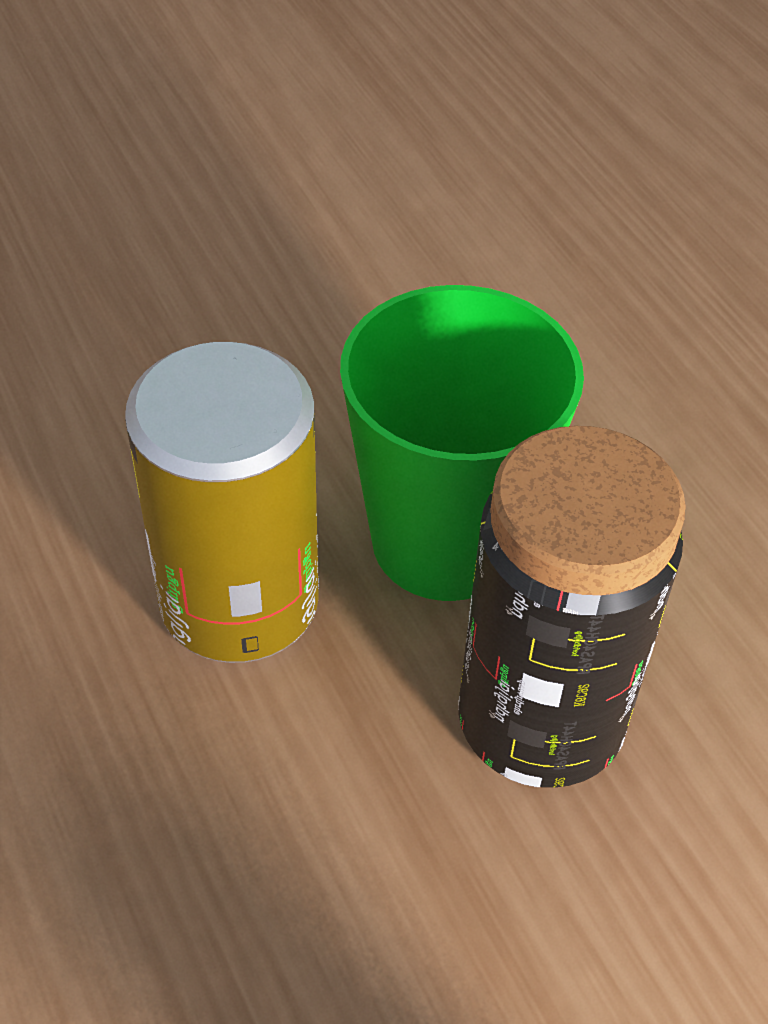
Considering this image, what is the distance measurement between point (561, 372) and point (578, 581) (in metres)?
0.134

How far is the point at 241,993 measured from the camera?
0.483 m

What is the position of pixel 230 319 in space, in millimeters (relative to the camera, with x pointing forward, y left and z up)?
(690, 75, 95)

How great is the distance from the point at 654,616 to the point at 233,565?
15.3cm

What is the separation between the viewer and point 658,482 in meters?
0.447

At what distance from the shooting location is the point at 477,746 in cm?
53.2

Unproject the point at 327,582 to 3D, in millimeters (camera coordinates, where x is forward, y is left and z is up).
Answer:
(592, 24, -30)

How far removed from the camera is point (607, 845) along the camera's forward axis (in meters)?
0.521

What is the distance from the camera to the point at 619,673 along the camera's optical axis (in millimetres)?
473

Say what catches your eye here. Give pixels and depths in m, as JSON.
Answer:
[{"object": "can", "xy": [228, 497], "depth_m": 0.480}, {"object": "jar", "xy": [567, 601], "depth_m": 0.439}]

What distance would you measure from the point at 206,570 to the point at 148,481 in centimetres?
4.4

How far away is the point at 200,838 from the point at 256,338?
10.32 inches

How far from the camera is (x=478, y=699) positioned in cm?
51.0

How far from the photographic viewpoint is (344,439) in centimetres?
64.3

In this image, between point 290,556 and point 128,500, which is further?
point 128,500

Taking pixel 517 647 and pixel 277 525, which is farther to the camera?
pixel 277 525

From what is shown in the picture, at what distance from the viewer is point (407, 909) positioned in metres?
0.504

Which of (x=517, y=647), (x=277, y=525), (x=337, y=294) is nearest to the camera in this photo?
(x=517, y=647)
